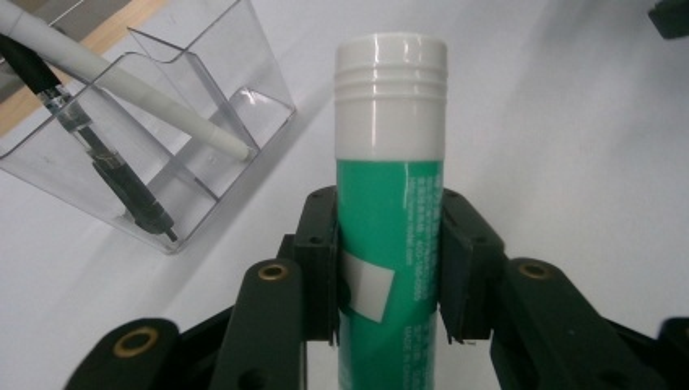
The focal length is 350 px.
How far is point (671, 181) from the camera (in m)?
0.174
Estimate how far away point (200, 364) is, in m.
0.063
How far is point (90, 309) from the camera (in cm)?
20.3
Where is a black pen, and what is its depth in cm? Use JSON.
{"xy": [151, 216], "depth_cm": 18.4}
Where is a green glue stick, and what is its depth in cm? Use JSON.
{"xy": [390, 77], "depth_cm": 7.5}
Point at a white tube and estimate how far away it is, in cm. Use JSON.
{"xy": [21, 26], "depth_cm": 14.0}
